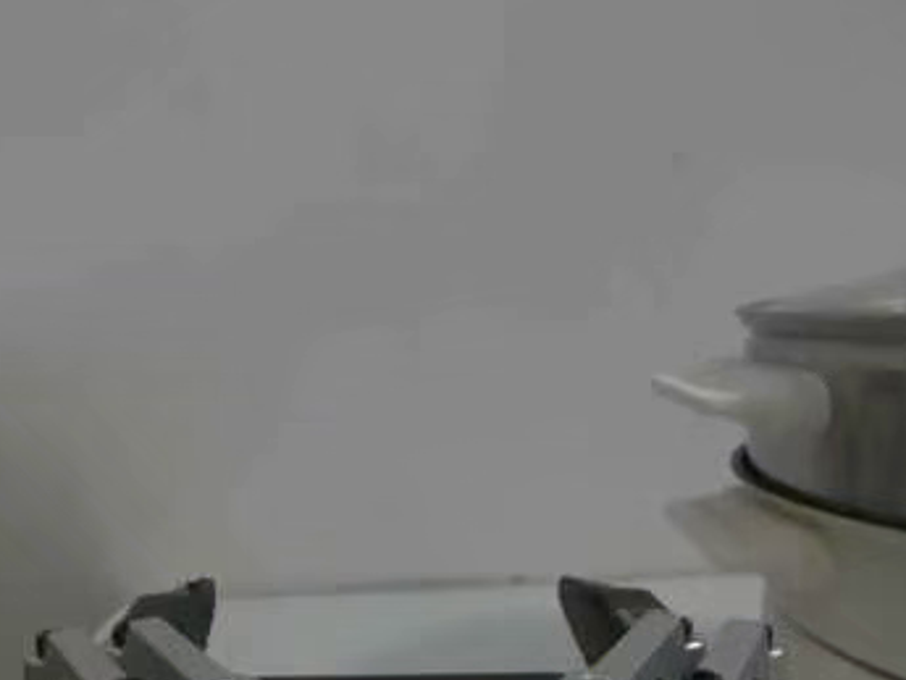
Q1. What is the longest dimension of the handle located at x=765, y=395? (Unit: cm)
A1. 6.9 centimetres

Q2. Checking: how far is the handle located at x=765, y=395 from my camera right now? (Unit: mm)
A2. 326 millimetres

